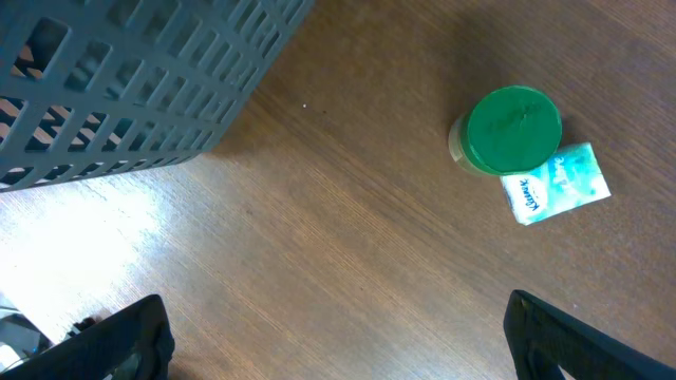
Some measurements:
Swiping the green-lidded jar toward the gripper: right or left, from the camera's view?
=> left
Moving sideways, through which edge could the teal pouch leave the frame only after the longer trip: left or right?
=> left
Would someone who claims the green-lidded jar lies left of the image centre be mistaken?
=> yes
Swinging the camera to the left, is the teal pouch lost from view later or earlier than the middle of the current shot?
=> earlier
